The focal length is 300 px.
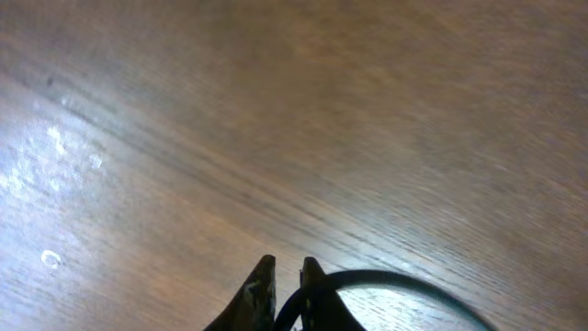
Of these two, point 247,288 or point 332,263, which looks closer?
point 247,288

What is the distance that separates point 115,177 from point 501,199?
19.4 centimetres

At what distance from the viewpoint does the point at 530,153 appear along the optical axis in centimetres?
13.3

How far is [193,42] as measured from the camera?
0.419 ft

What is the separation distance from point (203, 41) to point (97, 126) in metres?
0.069

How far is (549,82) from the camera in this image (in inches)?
4.81

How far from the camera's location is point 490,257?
0.154 m

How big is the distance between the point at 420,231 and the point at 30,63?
203mm

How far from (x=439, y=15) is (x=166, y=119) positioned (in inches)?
4.96

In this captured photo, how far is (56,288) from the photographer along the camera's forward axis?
18.7 centimetres

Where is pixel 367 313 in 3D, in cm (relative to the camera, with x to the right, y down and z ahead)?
(4.2, 8.7, 17.4)

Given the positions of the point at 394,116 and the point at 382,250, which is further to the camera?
the point at 382,250

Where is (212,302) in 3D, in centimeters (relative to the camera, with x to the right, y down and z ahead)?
(-5.0, 8.3, 18.1)

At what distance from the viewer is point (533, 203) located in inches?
5.57

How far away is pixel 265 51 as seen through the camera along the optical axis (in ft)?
0.416

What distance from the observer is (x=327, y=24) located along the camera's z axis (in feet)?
0.397

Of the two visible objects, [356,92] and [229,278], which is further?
[229,278]

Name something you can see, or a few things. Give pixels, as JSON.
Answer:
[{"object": "cables", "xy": [395, 281]}]
